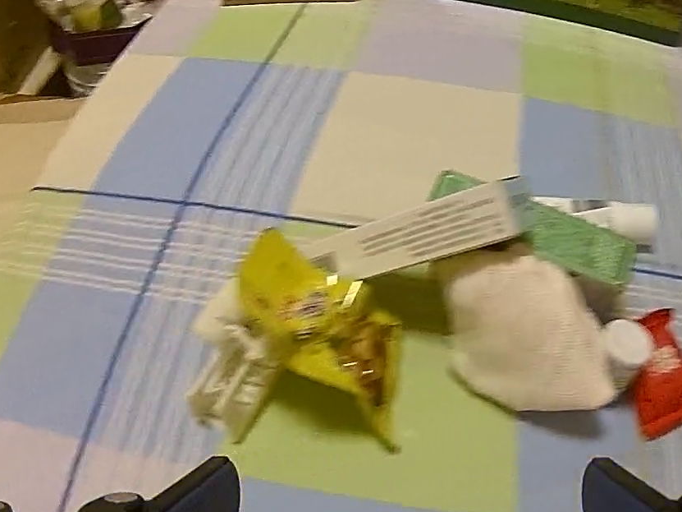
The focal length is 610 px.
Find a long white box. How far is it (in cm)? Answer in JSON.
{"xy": [429, 228], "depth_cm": 28.6}
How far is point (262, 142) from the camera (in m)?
0.419
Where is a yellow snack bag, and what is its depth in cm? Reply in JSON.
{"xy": [320, 335], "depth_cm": 26.9}
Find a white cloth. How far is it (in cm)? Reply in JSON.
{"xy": [524, 335], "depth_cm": 28.3}
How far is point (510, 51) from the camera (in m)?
0.519
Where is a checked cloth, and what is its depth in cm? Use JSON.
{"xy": [429, 126], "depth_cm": 44.4}
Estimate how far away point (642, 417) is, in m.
0.313
